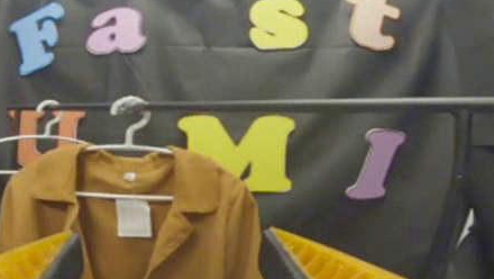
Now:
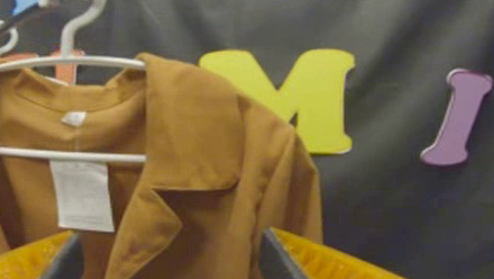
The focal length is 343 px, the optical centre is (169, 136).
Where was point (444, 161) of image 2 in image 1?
[363, 196]
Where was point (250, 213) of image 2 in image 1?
[224, 224]
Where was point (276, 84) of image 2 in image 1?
[235, 141]
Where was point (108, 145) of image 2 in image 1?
[149, 191]
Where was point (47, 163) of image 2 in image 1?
[114, 201]
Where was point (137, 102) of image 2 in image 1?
[166, 170]
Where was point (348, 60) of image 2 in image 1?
[290, 124]
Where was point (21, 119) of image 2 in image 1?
[99, 177]
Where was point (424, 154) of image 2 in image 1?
[348, 191]
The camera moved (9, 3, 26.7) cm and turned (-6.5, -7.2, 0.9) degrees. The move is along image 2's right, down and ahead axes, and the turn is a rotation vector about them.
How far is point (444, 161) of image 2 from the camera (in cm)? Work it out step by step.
In image 1: (363, 196)
Lens distortion: too large to triangulate
Depth ≈ 58.2 cm
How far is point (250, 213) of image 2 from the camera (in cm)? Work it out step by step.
In image 1: (224, 224)
Lens distortion: too large to triangulate
Depth ≈ 25.6 cm
